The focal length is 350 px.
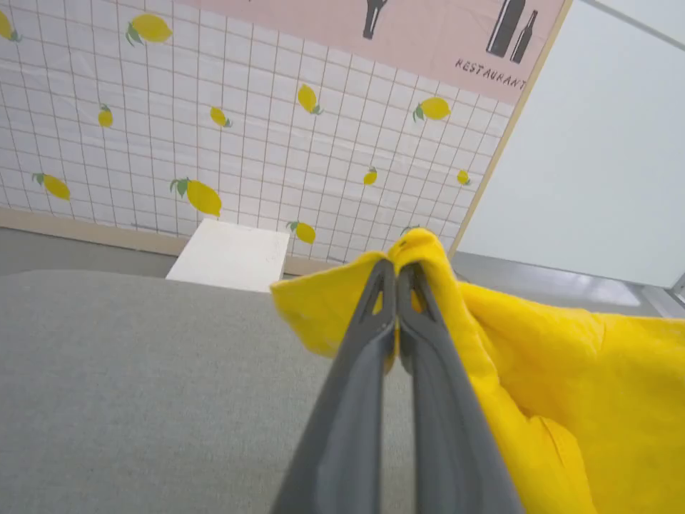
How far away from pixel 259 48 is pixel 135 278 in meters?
0.52

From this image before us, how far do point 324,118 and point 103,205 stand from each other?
60.4 cm

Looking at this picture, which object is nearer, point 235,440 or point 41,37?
point 235,440

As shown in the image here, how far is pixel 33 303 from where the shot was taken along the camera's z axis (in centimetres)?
40.4

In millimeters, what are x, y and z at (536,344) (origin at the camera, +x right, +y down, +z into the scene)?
(74, 34, 126)

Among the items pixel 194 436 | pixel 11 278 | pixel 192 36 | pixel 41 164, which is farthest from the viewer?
pixel 41 164

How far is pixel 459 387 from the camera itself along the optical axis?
6.4 centimetres

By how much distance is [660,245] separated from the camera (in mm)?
1239

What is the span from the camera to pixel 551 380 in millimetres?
127

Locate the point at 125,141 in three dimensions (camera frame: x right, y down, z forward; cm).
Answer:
(-49.0, -26.3, 82.7)

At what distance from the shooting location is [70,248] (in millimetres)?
972

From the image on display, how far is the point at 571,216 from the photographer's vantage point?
3.804 feet

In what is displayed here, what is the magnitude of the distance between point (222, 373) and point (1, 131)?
0.88 meters

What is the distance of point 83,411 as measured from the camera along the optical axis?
312mm

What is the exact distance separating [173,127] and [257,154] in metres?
0.19

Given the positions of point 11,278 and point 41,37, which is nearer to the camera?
point 11,278

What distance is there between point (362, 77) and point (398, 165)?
222 mm

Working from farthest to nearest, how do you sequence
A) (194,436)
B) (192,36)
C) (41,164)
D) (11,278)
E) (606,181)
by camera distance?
(606,181) > (41,164) > (192,36) > (11,278) > (194,436)

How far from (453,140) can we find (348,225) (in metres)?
0.35

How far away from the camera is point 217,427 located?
12.58 inches

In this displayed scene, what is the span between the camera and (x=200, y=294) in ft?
1.50

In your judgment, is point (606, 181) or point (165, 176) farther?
point (606, 181)

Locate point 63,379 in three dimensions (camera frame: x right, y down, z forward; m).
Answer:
(-0.249, 0.109, 0.333)
